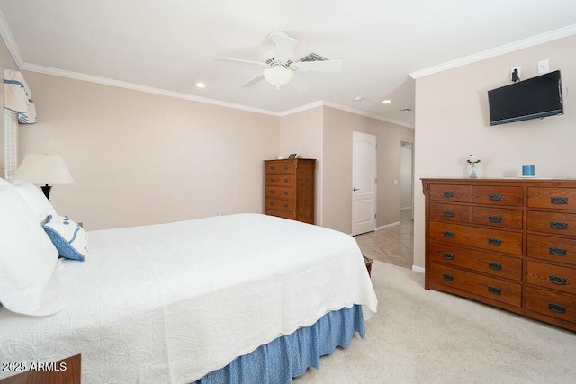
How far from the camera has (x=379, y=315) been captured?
213cm

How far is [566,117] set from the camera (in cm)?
216

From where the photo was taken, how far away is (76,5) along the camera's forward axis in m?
1.87

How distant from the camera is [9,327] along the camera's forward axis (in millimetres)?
755

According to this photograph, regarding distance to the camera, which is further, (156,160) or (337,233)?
(156,160)

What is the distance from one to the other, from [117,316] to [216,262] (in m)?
0.47

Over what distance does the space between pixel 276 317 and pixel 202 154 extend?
11.0 ft

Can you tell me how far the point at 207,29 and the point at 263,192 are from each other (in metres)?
3.07

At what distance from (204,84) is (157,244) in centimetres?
260

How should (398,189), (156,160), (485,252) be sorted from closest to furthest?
(485,252) → (156,160) → (398,189)

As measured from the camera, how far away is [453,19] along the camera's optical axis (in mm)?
2010

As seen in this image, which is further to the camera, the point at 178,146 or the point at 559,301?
the point at 178,146

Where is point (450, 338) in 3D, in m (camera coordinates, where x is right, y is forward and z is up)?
(1.20, 1.82, -1.09)

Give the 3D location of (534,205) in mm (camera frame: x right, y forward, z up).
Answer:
(1968, 1965, -108)

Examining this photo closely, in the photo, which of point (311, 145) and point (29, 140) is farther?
point (311, 145)

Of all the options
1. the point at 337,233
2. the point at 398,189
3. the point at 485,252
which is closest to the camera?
the point at 337,233

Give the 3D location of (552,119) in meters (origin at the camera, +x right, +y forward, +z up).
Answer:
(2.40, 2.23, 0.66)

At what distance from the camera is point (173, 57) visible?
8.75 feet

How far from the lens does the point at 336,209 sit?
4590 mm

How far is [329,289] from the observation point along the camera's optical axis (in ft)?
5.16

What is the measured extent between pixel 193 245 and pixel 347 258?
1043mm

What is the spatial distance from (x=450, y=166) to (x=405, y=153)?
18.9 feet

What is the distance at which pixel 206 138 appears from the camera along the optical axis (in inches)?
162
